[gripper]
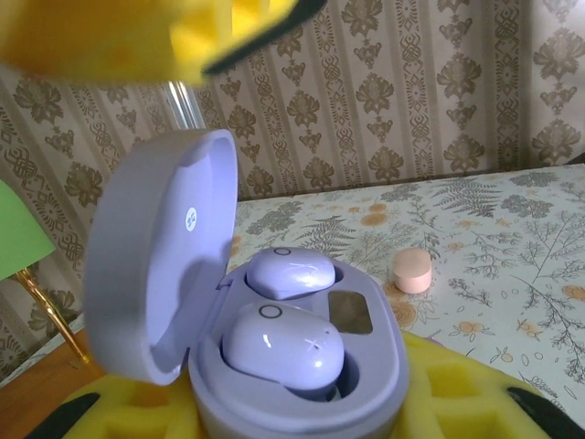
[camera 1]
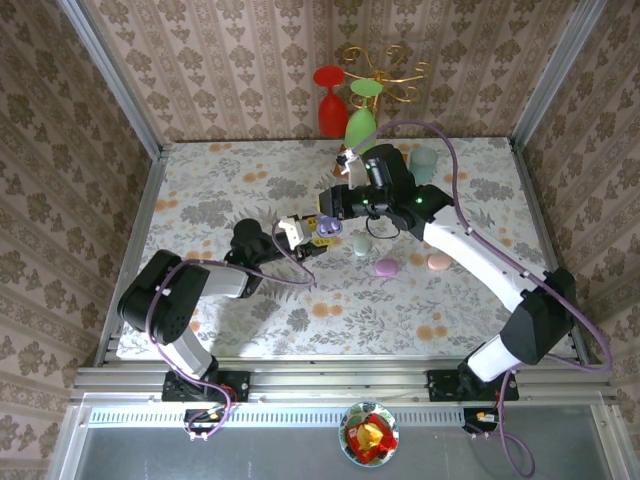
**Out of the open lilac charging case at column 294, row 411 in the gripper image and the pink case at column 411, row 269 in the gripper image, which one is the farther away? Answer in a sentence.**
The pink case is further away.

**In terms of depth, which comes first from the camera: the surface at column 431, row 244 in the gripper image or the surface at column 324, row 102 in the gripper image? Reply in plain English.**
Closer: the surface at column 431, row 244 in the gripper image

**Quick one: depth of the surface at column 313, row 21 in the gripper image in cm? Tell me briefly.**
Maybe 62.1 cm.

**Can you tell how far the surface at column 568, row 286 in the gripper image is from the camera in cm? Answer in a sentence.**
It's about 33.2 cm away.

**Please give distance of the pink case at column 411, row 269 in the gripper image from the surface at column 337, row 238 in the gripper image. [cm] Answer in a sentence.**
My estimate is 16.7 cm.

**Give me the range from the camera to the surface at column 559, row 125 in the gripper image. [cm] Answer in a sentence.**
I'd say 57.6 cm.

